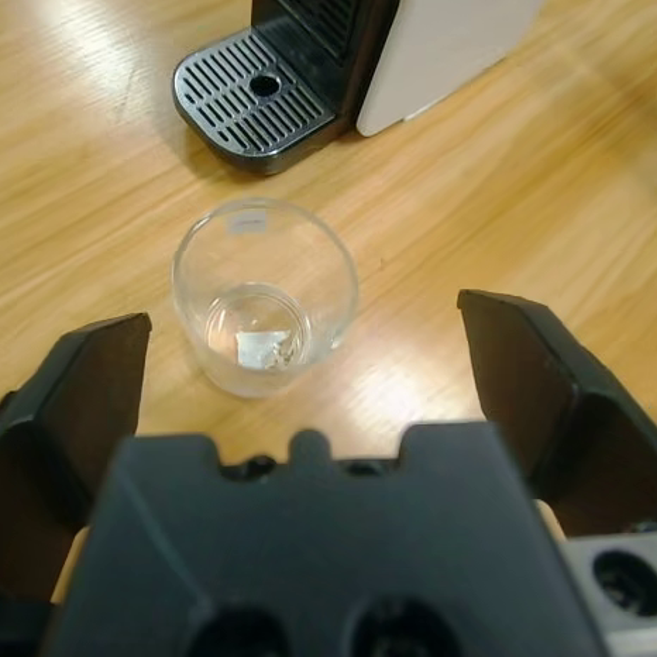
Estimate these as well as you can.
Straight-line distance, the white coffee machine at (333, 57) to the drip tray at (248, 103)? Roughly 5.4 centimetres
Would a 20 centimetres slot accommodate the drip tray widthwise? Yes
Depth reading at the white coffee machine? Roughly 23.0 centimetres
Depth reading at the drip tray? Roughly 24.8 centimetres
